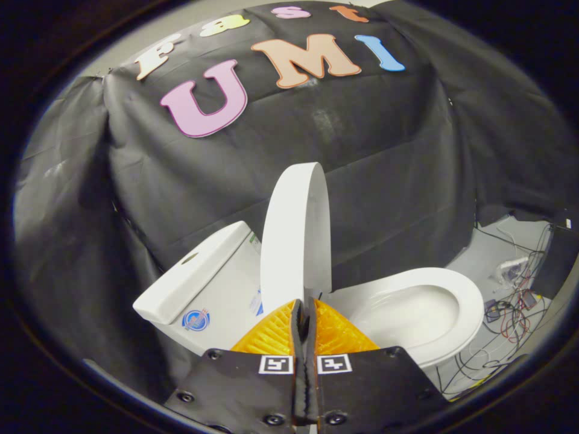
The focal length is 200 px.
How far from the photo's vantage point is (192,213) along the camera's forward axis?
2.061 ft

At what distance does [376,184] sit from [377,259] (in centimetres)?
34.9

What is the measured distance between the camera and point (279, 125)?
584mm

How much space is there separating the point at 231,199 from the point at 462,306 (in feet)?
2.374

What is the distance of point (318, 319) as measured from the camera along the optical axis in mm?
103

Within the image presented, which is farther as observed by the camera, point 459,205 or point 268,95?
point 459,205

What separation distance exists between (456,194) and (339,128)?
0.647m

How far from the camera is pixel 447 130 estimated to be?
0.615 metres

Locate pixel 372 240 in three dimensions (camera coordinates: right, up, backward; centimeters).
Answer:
(32.1, -10.5, -71.6)

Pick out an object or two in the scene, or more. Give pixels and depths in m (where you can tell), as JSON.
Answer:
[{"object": "cistern", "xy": [201, 283], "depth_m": 0.275}, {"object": "open seat", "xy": [469, 304]}, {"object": "toilet lid", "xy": [296, 235]}]

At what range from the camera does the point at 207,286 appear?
28.4cm

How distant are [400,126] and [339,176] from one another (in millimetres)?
365

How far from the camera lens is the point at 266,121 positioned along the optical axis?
1.888 feet

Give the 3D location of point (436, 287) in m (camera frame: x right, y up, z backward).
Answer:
(0.336, -0.185, -0.336)

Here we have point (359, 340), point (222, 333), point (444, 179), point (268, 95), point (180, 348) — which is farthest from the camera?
point (444, 179)

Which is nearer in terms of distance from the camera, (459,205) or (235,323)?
(235,323)

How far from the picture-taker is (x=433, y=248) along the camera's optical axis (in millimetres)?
731

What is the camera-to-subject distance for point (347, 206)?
67.6cm
